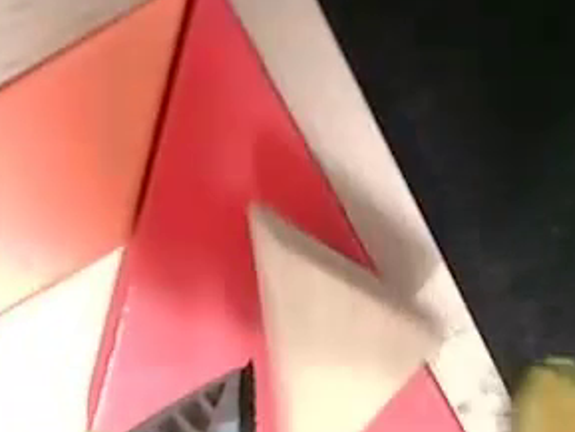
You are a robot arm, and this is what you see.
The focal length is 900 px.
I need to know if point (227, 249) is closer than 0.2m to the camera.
Yes

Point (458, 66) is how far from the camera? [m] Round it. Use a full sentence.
The depth of point (458, 66) is 0.13m.

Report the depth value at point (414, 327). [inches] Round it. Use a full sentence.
Seen from the camera, point (414, 327) lies at a depth of 5in.

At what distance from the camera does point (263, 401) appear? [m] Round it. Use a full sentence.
Point (263, 401) is at a depth of 0.14m.

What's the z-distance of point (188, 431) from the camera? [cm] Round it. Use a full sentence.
Looking through the camera, point (188, 431) is about 11cm away.

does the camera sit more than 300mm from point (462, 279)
No

